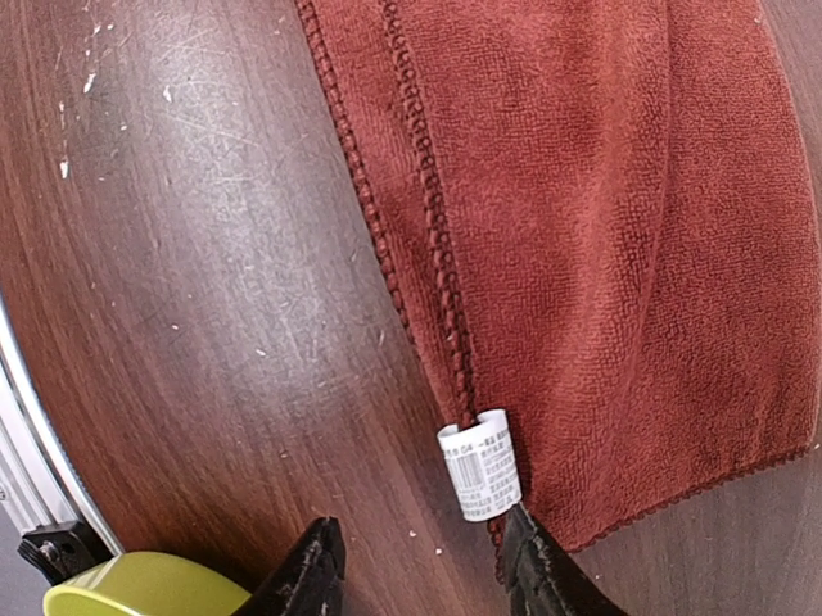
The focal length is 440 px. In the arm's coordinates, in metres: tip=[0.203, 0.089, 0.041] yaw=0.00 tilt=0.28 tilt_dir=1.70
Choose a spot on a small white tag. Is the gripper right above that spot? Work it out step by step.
Small white tag: pixel (480, 462)
Spot straight below the gripper: (428, 468)
Offset right in the picture ≈ 0.014 m
Offset up in the picture ≈ 0.014 m
Picture right, in the arm's axes = (cos(yaw), sin(yaw)) = (cos(0.00), sin(0.00)) = (1.000, 0.000)
Picture up, in the arm's axes = (-sin(yaw), cos(yaw)) = (0.000, 1.000)
Move = offset right × picture right + offset up × picture up = 0.014 × (1.000, 0.000) + 0.014 × (0.000, 1.000) = (0.014, 0.014) m
Target = tip + move = (0.203, 0.089) + (0.014, 0.014) = (0.217, 0.103) m
Length of the move = √(0.014² + 0.014²) = 0.01980 m
Lined up (within 0.02 m)? 0.01980 < 0.02, so yes
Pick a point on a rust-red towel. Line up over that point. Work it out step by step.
Rust-red towel: pixel (581, 170)
Spot straight below the gripper: (428, 468)
Offset right in the picture ≈ 0.044 m
Offset up in the picture ≈ 0.088 m
Picture right, in the arm's axes = (cos(yaw), sin(yaw)) = (cos(0.00), sin(0.00)) = (1.000, 0.000)
Picture up, in the arm's axes = (-sin(yaw), cos(yaw)) = (0.000, 1.000)
Move = offset right × picture right + offset up × picture up = 0.044 × (1.000, 0.000) + 0.088 × (0.000, 1.000) = (0.044, 0.088) m
Target = tip + move = (0.203, 0.089) + (0.044, 0.088) = (0.247, 0.177) m
Length of the move = √(0.044² + 0.088²) = 0.098 m
Lined up before moving (within 0.02 m)? 0.098 ≥ 0.02, so no
